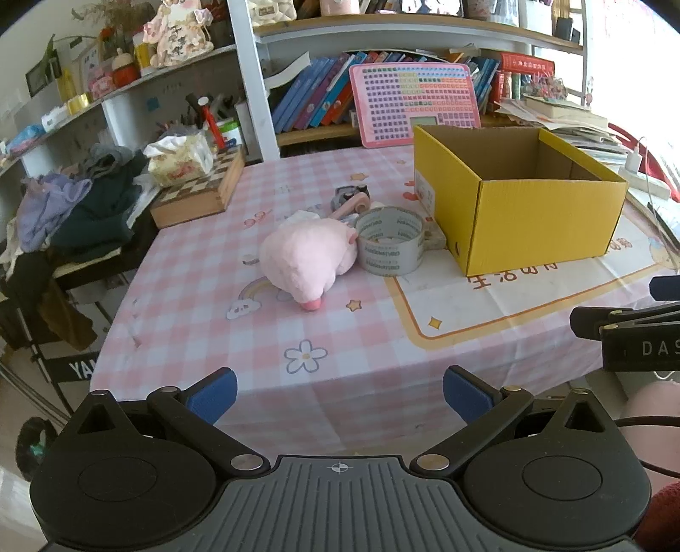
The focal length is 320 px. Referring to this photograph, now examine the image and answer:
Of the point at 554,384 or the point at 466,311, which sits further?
the point at 554,384

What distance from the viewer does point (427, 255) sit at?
38.5 cm

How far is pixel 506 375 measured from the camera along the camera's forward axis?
0.306m

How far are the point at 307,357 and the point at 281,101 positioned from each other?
2.263 feet

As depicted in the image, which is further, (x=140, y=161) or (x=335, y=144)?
(x=335, y=144)

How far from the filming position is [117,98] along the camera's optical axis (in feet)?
1.977

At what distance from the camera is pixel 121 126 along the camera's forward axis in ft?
2.147

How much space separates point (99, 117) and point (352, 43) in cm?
88.1

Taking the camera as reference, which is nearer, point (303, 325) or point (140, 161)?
point (303, 325)

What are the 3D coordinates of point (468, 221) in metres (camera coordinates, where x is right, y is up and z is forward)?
(0.133, 0.076, 0.312)

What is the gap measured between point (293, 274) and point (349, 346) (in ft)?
0.287

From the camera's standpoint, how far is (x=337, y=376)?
0.277 meters

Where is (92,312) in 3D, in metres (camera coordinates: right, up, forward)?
(-0.998, -0.074, 0.986)

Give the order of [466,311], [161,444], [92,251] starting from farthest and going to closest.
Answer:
[92,251] → [466,311] → [161,444]

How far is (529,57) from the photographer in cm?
64.7

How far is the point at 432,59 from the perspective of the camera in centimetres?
64.4

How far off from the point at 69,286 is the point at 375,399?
0.661 meters

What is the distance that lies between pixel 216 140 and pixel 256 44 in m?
0.262

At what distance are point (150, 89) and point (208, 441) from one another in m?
1.144

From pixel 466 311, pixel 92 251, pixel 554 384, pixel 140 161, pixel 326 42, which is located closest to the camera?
pixel 466 311

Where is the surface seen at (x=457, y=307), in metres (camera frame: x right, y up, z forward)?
(0.121, -0.014, 0.318)

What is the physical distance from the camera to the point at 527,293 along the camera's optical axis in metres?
0.319

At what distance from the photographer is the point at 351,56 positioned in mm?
634
